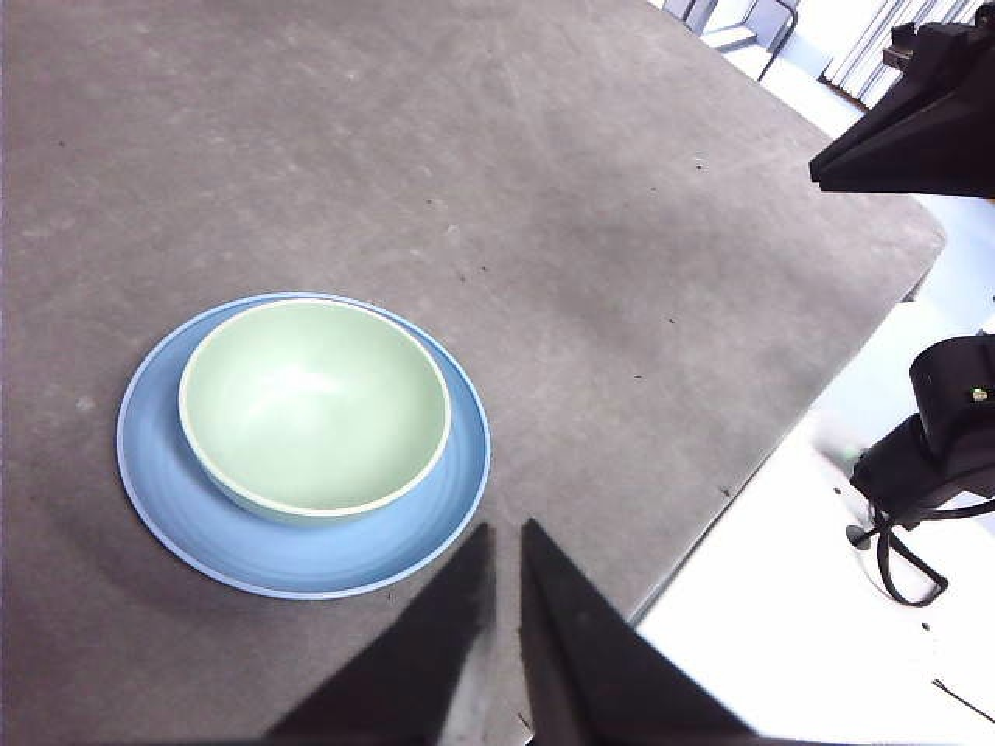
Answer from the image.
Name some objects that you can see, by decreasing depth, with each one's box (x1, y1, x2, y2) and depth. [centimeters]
- light green bowl: [179, 298, 451, 524], 42.7 cm
- blue plate: [117, 292, 490, 600], 36.8 cm

